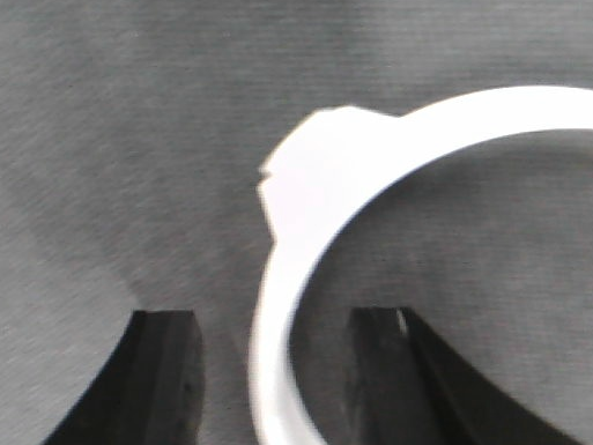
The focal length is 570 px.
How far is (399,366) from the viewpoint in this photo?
0.094 metres

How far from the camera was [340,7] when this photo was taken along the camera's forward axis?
10.8 centimetres

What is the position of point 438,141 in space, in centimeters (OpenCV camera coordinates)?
(2.5, -1.5, 10.4)

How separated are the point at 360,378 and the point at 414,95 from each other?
0.181ft

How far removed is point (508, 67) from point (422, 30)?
0.018m

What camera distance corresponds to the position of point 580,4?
0.107m

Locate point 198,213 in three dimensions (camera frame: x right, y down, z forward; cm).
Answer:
(-2.1, -0.2, 12.0)

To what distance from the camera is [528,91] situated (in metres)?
0.104

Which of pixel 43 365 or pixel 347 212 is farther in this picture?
pixel 43 365

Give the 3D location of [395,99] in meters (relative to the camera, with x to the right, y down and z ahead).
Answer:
(0.020, -0.024, 0.113)

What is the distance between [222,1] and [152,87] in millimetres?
22

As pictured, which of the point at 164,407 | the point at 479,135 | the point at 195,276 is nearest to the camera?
the point at 164,407

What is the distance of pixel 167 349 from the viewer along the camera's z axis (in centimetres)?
9.5

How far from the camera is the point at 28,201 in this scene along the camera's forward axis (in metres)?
0.121

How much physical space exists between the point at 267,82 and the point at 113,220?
44 millimetres

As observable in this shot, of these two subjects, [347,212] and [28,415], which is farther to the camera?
[28,415]

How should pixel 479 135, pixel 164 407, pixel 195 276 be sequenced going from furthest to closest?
pixel 195 276, pixel 479 135, pixel 164 407

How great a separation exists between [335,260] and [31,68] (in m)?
0.075

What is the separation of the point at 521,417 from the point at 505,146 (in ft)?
0.190

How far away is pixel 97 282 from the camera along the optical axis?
0.125 metres

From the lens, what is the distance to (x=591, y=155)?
0.381ft

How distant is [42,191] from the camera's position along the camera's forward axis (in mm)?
120
